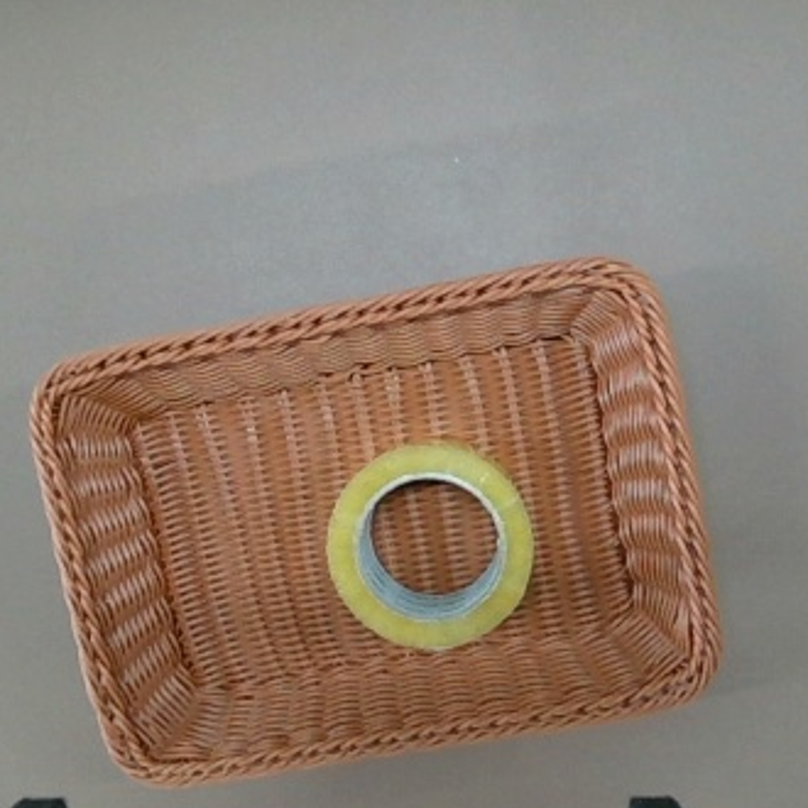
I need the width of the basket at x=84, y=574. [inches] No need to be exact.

13

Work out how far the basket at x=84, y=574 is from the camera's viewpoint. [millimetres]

510

